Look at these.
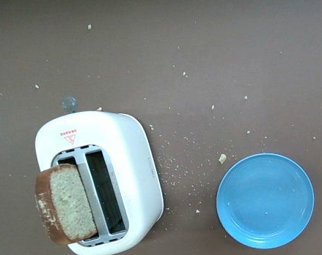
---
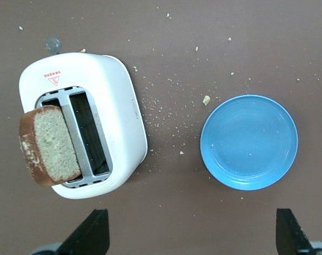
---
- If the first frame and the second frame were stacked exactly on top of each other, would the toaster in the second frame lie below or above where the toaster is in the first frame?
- Above
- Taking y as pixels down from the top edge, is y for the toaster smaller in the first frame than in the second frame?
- No
